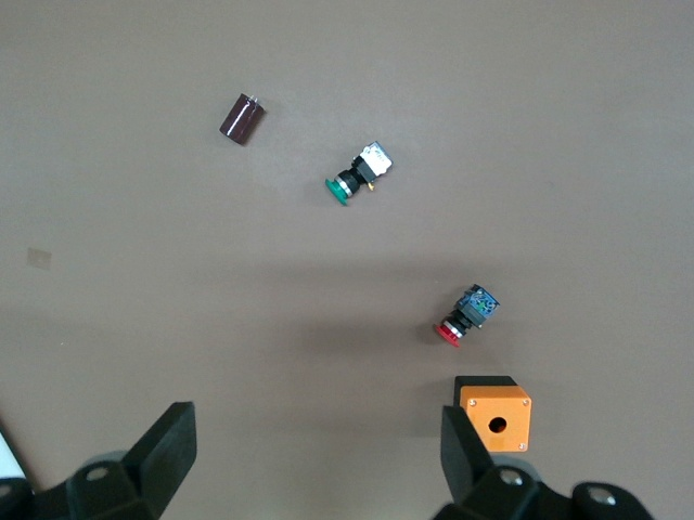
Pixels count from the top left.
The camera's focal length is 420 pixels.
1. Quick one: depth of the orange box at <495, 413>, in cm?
About 50.2 centimetres.
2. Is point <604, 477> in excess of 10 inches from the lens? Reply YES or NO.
YES.
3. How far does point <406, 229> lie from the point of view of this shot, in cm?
About 52.6 centimetres.
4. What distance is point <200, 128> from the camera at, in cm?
About 50.7 centimetres.
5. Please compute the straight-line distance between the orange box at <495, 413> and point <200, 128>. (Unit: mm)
About 495 millimetres.
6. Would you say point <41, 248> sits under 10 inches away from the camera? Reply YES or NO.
NO.
